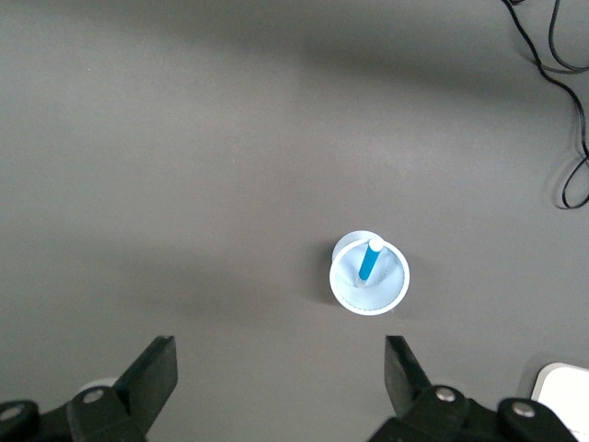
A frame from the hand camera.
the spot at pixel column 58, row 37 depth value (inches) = 19.4
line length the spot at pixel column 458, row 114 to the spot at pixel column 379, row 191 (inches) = 5.8
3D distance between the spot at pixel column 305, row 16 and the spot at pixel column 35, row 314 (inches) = 23.4
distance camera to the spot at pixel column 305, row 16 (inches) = 18.6
